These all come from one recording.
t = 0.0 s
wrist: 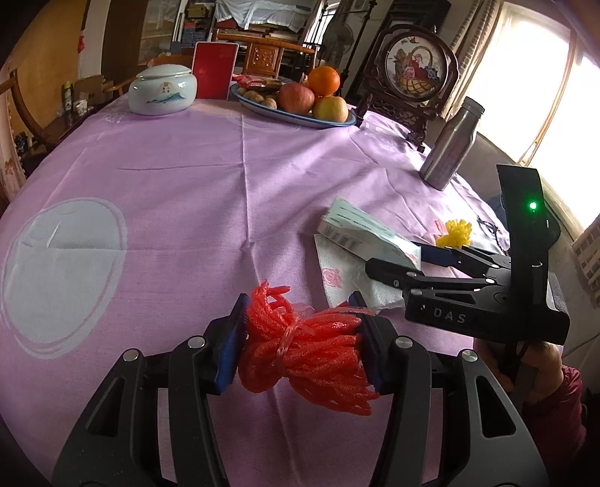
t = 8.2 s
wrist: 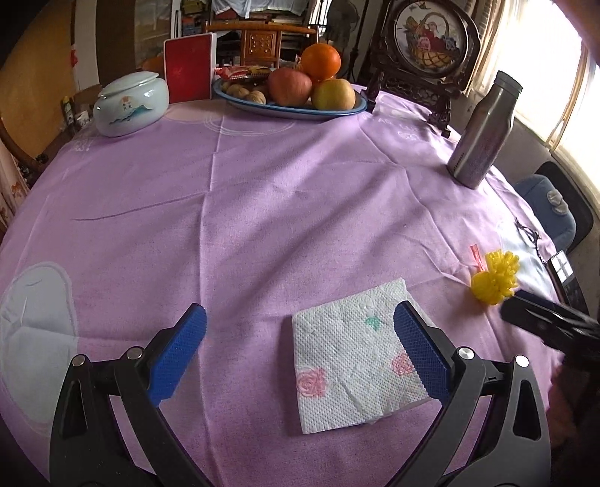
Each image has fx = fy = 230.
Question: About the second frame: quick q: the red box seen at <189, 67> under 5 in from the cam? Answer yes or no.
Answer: no

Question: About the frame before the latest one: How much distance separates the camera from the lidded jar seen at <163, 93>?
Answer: approx. 10 in

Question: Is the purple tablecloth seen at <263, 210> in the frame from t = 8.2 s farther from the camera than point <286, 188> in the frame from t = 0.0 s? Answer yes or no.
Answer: no

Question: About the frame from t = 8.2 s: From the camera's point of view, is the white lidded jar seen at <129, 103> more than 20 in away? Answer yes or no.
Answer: no

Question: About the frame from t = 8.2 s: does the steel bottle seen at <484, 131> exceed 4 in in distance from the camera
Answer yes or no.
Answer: yes

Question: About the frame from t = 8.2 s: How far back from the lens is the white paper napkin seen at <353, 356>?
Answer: approx. 5 in

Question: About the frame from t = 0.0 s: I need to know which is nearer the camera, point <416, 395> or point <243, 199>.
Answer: point <416, 395>

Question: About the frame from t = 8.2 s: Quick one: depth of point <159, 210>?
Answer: approx. 6 in

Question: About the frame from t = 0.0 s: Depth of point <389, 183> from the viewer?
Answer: approx. 12 in

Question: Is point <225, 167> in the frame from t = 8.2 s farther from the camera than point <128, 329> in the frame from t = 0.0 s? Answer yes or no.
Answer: yes

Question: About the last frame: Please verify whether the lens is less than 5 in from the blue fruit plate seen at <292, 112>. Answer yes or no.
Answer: no

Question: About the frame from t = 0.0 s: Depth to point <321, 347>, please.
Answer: approx. 3 in

